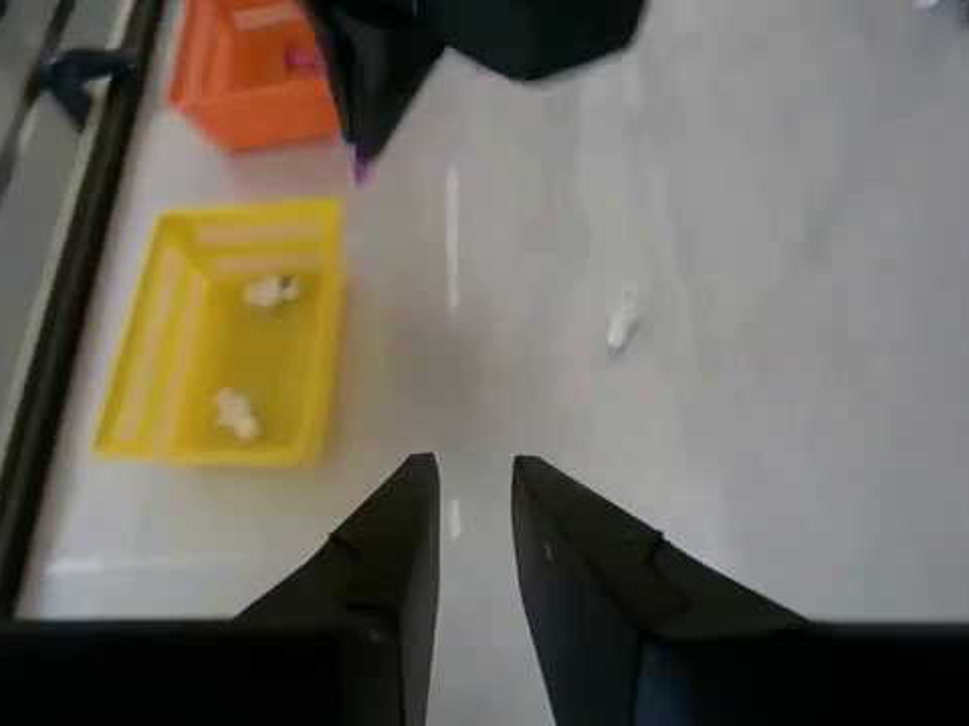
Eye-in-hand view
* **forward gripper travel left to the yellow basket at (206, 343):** 0.282 m.
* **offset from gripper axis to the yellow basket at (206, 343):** Left: 0.139 m / down: 0.065 m.
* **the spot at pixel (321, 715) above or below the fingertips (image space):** Below.
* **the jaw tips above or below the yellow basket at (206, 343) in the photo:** Below.
